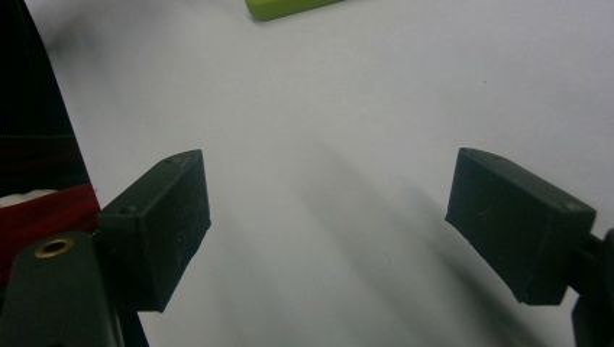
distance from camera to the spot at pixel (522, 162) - 118 mm.
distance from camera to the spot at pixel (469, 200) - 89 mm.
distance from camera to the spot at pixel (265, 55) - 196 mm.
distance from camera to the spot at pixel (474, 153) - 90 mm.
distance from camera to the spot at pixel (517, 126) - 124 mm.
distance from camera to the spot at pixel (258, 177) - 157 mm.
